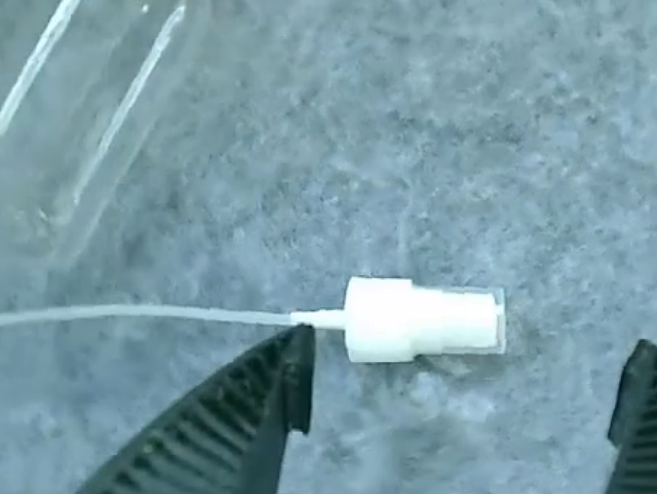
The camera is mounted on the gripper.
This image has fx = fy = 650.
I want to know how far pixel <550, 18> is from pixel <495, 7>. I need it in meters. 0.015 m
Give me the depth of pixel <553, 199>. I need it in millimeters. 176 mm
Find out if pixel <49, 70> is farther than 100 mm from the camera Yes
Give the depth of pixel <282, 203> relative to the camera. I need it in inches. 7.8 in
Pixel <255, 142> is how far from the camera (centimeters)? 20.0 cm
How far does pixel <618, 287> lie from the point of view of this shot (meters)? 0.173 m
